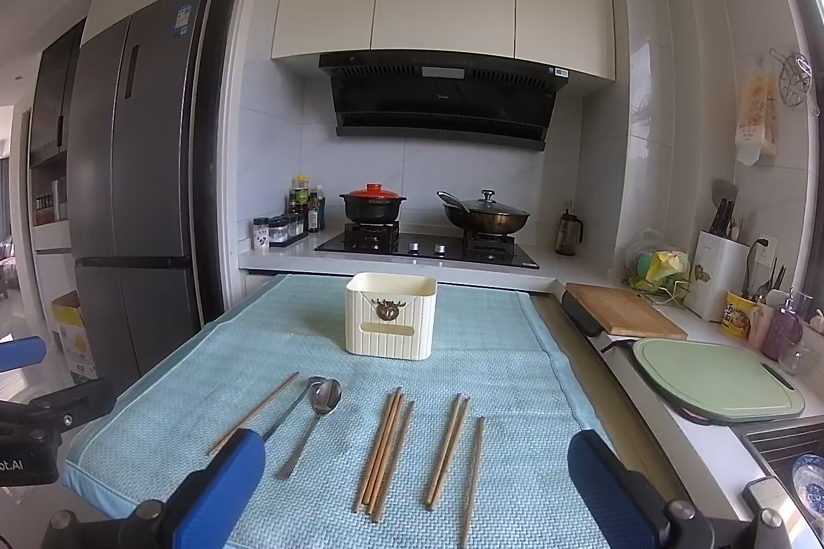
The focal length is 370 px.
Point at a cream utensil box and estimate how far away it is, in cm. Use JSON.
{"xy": [389, 311], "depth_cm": 64.4}
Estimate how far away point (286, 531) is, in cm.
31.6
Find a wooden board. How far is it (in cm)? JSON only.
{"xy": [625, 314], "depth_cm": 75.1}
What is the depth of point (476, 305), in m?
0.975
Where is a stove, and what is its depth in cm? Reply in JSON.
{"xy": [362, 238], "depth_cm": 131.8}
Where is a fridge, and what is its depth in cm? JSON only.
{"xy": [129, 116], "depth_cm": 90.6}
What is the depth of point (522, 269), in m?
1.136
